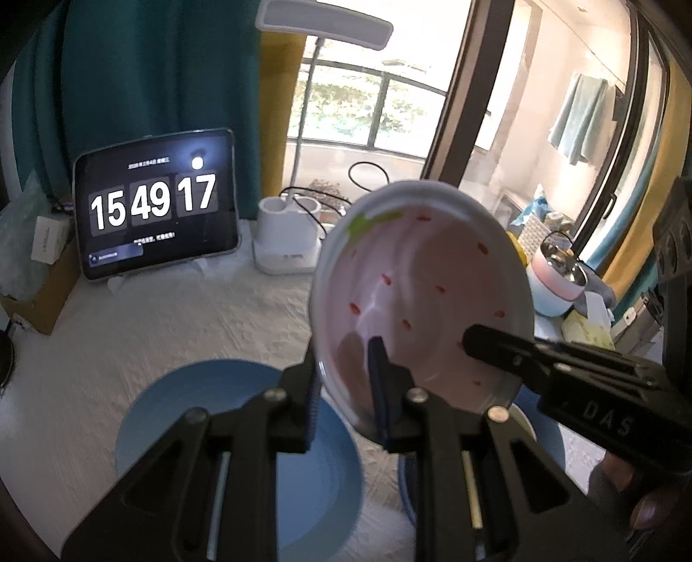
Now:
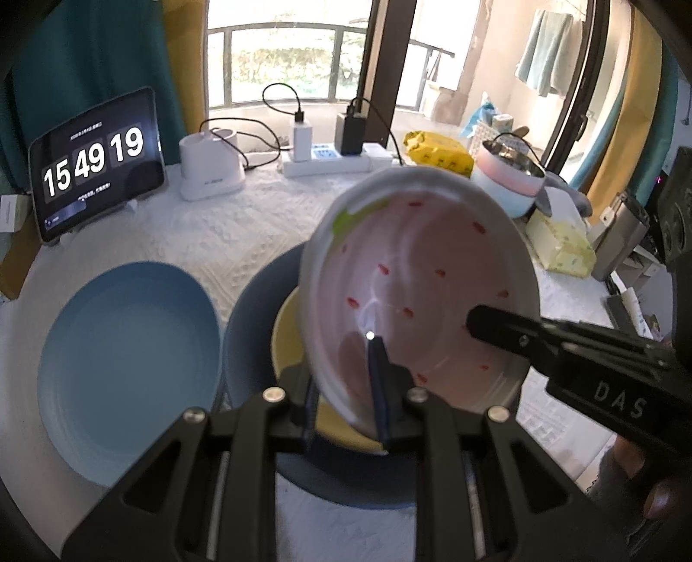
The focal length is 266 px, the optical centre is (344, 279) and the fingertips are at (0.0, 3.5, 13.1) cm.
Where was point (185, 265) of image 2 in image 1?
[279, 358]
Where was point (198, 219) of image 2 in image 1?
[284, 302]
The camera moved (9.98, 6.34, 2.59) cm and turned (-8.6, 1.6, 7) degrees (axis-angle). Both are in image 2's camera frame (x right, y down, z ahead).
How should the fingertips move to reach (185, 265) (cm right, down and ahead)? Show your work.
Match in image 1: (279, 358)
Lens distortion: too large to triangulate
Depth ≈ 24.2 cm
Right of the camera ≈ -16.6 cm
Down from the camera ≈ -1.4 cm
From the fingertips = (right, down, depth) - fingertips = (-16.6, -1.4, 24.2) - (0.0, 3.5, 13.1) = (-16.6, -4.9, 11.1) cm
Between the fingers? no
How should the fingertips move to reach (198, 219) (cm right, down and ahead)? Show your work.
Match in image 1: (284, 302)
Lens distortion: too large to triangulate
Depth ≈ 28.8 cm
Right of the camera ≈ -18.0 cm
Down from the camera ≈ -7.3 cm
From the fingertips = (right, down, depth) - fingertips = (-18.0, -7.3, 28.8) - (0.0, 3.5, 13.1) = (-18.0, -10.8, 15.7) cm
Between the fingers? no
